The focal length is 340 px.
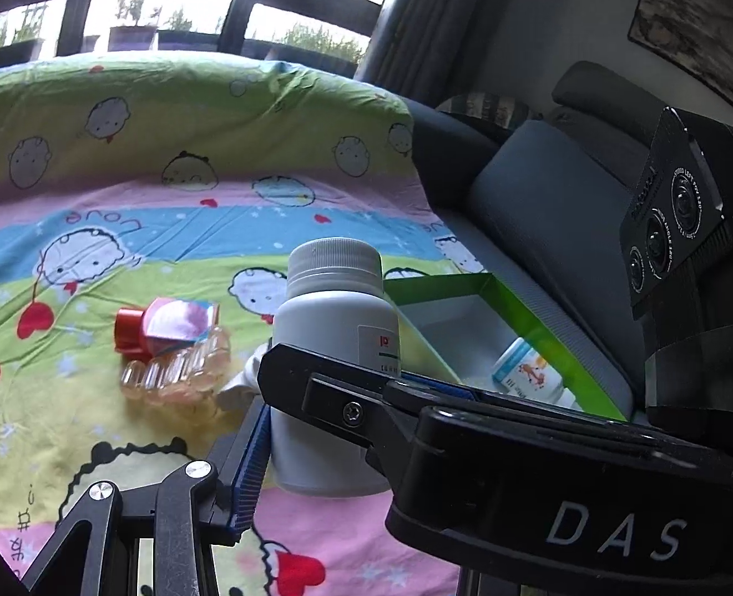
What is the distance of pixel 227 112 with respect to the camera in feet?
1.578

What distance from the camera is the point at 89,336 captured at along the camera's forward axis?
211mm

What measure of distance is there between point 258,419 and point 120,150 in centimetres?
52.1

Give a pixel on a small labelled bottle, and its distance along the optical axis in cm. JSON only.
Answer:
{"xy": [530, 370], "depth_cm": 31.9}

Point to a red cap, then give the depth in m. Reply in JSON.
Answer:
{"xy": [129, 331], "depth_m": 0.204}

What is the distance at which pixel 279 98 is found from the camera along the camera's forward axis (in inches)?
20.82

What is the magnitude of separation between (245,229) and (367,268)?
0.332m

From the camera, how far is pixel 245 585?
5.21 inches

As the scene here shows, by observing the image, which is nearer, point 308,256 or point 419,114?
point 308,256

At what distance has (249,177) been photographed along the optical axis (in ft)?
1.712

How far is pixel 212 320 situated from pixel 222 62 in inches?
21.18

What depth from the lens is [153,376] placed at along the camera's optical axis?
0.637 ft

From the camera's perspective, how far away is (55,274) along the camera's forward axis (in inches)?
9.14

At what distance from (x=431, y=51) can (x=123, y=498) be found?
1.390 metres

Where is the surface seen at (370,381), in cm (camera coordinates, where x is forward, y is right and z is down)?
(7.9, 0.1, 2.0)

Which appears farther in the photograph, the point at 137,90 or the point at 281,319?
the point at 137,90

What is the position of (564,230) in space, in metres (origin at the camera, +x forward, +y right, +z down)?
(0.678, 0.452, -0.158)

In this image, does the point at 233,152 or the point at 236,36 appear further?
the point at 236,36

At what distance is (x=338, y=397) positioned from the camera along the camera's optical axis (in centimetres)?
7.4
